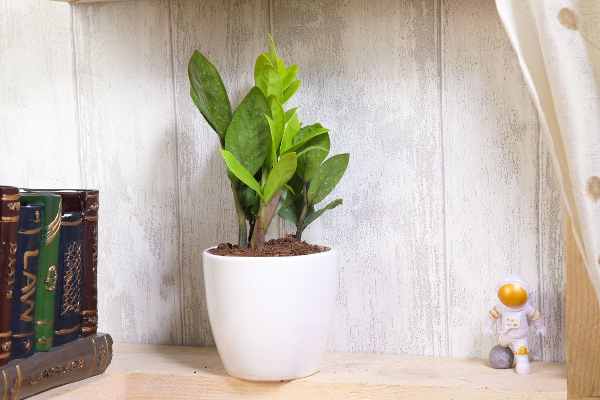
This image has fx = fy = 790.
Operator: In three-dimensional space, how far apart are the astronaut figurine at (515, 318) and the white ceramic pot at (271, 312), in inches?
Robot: About 10.1 inches
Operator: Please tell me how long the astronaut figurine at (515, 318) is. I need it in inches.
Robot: About 4.0 inches
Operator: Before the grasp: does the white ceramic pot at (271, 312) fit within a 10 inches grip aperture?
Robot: Yes
